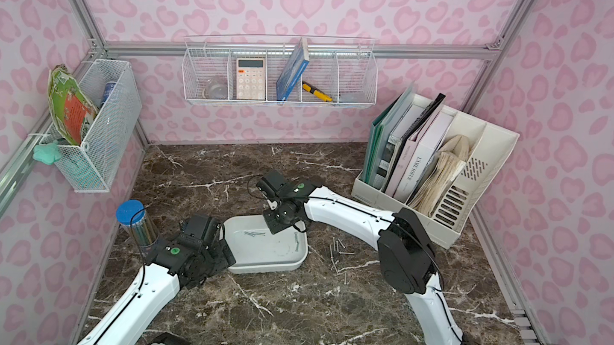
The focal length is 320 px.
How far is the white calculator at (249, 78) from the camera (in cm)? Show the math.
Edges: (249, 57), (249, 100)
Real size ≈ 13.1 cm
Apparent size = 100 − 57 = 43 px
Distance = focal length × real size / apparent size = 320 × 13.1 / 43 = 97.5 cm
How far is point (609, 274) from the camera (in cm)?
68.1
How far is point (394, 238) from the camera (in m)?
0.532
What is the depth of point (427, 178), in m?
0.905
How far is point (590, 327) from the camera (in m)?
0.726
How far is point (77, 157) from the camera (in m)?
0.722
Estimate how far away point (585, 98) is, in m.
0.728
